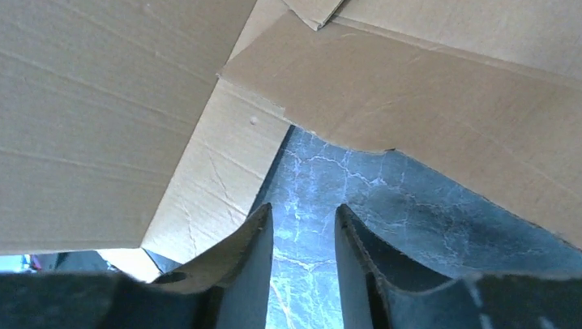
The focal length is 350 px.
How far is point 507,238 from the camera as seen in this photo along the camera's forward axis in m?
0.123

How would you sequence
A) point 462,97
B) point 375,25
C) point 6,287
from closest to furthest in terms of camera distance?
point 6,287, point 462,97, point 375,25

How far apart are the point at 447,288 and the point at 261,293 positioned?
92 mm

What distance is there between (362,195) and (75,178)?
166 mm

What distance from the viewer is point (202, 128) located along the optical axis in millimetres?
260

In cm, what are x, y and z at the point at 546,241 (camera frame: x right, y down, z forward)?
(8.8, 2.7, 11.6)

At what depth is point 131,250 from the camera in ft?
0.999

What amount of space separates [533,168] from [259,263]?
101mm

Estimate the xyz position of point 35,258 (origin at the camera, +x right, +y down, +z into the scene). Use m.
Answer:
(-0.308, 0.114, 0.432)

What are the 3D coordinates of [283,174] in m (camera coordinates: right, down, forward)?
(-0.004, 0.006, 0.201)

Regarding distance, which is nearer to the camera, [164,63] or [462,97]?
[462,97]

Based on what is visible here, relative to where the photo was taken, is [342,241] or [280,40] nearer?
[342,241]

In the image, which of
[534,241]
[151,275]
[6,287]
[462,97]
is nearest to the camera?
[6,287]

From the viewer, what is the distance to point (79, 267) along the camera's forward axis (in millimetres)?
374

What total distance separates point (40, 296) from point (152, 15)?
19.0cm

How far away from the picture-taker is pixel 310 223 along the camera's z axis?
18.4 centimetres

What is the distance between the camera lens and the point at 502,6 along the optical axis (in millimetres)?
134

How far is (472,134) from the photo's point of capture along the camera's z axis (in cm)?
13.5

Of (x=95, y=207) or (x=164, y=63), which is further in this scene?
(x=95, y=207)

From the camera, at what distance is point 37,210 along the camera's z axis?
0.203 metres

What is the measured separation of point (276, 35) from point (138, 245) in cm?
19.7

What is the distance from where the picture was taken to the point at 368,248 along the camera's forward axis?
9.4cm

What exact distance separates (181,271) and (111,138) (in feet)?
0.528
